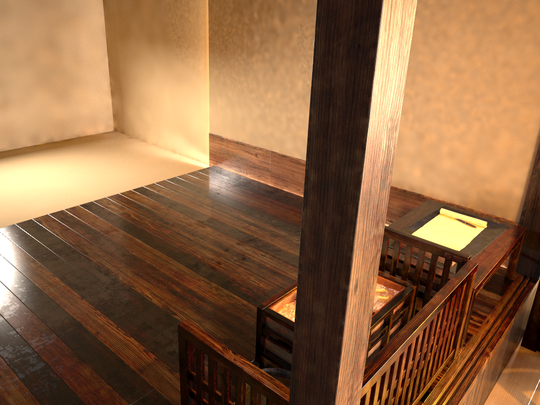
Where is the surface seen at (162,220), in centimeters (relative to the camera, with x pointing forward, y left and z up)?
(341, 79, -23)

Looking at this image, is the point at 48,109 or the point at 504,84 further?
the point at 48,109

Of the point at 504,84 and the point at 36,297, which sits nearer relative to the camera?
the point at 36,297

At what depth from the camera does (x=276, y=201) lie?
12.5 feet

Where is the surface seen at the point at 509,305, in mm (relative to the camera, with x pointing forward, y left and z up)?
(2588, -1327, -646)

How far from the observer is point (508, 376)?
269cm

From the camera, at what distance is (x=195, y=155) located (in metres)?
4.87

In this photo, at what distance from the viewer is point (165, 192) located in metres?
3.91

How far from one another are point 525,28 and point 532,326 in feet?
5.77

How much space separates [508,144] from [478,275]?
3.21 feet

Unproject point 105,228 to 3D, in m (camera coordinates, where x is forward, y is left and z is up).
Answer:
(3.26, 1.15, -0.28)

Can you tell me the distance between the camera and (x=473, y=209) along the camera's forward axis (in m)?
3.02

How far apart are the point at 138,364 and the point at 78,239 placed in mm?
1324

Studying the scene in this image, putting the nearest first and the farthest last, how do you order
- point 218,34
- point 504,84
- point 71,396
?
point 71,396, point 504,84, point 218,34

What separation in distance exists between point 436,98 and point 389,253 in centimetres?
118

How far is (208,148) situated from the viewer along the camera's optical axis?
15.5ft

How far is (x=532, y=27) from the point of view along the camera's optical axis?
2.55 metres

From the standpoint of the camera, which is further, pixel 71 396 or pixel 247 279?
pixel 247 279

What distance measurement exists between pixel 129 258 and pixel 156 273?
0.26m

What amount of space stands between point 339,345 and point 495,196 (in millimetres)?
2443

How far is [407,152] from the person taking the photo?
3226mm

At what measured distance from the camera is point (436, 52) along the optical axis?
9.60 ft

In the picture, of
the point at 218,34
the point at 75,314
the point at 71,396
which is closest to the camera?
the point at 71,396
